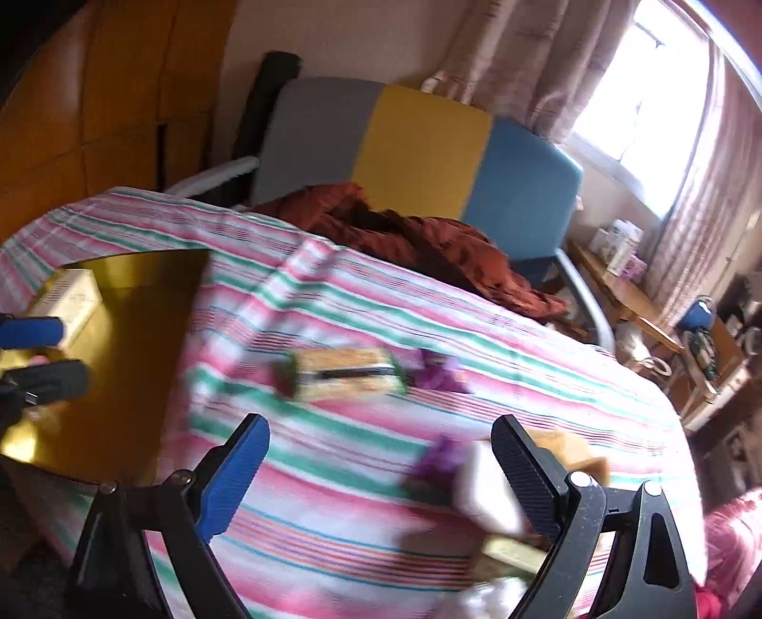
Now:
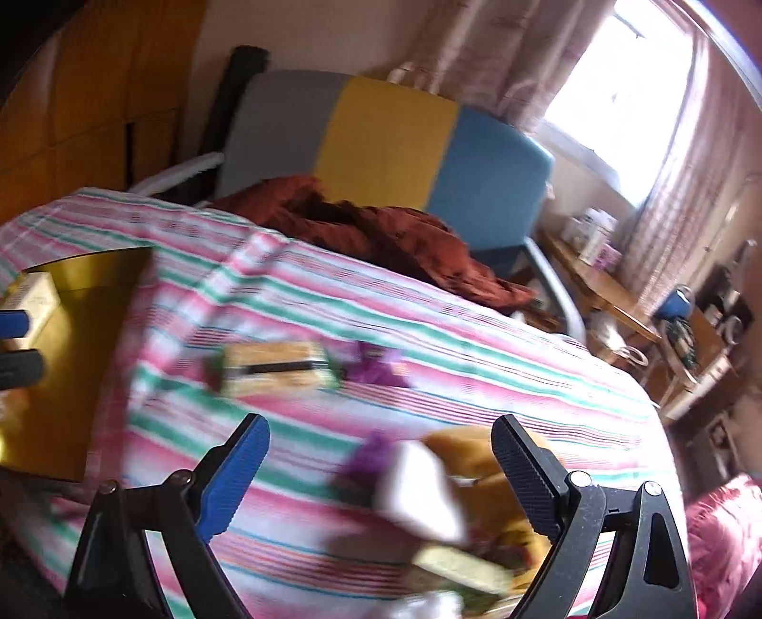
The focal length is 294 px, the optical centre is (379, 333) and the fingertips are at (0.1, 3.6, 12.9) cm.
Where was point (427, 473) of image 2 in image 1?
[493, 472]
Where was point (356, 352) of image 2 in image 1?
[419, 359]
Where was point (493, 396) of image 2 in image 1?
[538, 402]
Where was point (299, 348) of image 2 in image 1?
[367, 354]
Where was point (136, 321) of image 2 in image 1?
[192, 322]
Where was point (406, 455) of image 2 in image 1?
[478, 455]
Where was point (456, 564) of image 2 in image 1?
[517, 553]
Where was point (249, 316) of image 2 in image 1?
[312, 322]
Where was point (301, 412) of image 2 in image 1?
[372, 416]
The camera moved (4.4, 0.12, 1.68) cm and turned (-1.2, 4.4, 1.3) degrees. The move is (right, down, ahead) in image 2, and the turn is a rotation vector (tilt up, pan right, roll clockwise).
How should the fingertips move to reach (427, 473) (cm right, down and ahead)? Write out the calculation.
Same point in image 1: (493, 472)
Lens distortion: too large to triangulate
Depth by eye ≈ 19.2 cm
Right of the camera ≈ 3.4 cm
Down from the camera ≈ 10.1 cm
From the fingertips = (right, down, depth) - fingertips = (3.4, 10.1, 19.2) - (0.1, 3.6, 12.9) = (3.3, 6.5, 6.3) cm
Between the fingers? no
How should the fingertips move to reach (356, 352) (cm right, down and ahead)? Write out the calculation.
Same point in image 1: (419, 359)
Lens distortion: small
Without the rotation = (419, 359) rotated by (1.2, -4.4, -1.3) degrees = (397, 352)
Shift in x = 397 - 356 = 41 px
Pixels from centre = 397 - 379 = 18 px
Depth = (focal length · move right - pixels from centre · move ahead) / shift = (294 · 4.4 - 18 · 1.68) / 41 = (1293.6 - 30.24) / 41 = 1263.36 / 41 = 30.8 cm
Right of the camera = (x - centre x) · depth / focal length = (356 - 379) · 30.8 / 294 = -2.4 cm
Down from the camera = (y - centre y) · depth / focal length = (352 - 333) · 30.8 / 294 = 2.0 cm
From the fingertips = (right, down, depth) - fingertips = (-2.4, 2.0, 30.8) - (0.1, 3.6, 12.9) = (-2.5, -1.6, 17.9) cm
Between the fingers? no
